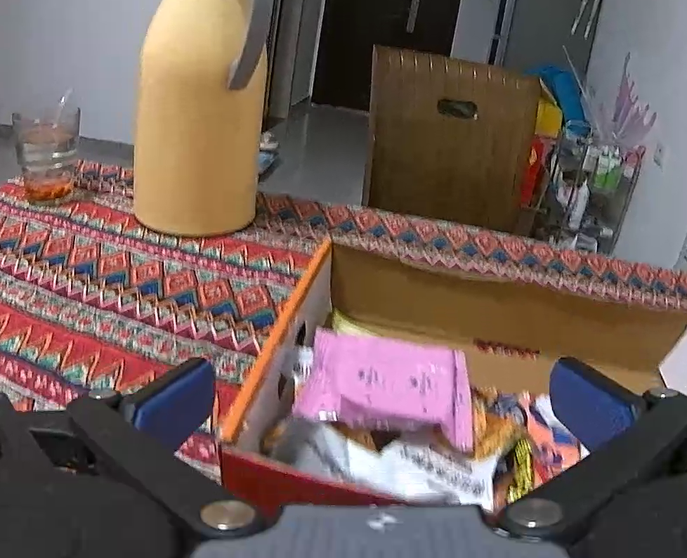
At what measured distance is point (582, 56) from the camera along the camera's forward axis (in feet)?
8.357

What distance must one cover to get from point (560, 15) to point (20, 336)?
2.967 m

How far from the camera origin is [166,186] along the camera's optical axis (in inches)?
19.70

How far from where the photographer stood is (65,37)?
2.495 m

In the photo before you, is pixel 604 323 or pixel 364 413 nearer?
pixel 364 413

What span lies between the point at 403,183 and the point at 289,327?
2.796 ft

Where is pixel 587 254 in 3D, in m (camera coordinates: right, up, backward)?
(0.305, 0.027, -0.608)

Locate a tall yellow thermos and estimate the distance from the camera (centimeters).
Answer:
[203, 87], 45.4 centimeters

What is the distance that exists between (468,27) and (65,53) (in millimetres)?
3279

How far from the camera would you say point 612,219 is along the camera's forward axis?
6.352ft

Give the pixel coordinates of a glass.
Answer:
(46, 157)

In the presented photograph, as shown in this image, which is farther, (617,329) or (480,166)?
(480,166)

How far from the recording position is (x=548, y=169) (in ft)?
6.649

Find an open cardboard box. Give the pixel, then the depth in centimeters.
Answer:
(505, 319), 40.9 centimeters

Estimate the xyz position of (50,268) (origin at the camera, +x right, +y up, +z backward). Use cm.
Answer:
(-27.1, 0.4, -43.2)

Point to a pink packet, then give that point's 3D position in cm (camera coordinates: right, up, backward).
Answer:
(393, 386), at (2.5, -5.6, -27.1)

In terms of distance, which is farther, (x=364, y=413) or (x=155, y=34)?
(x=155, y=34)

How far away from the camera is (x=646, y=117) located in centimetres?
175.4

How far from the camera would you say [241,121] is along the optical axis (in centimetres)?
49.2

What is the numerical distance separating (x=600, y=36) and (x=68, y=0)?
3.007m

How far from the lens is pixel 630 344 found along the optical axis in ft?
1.301
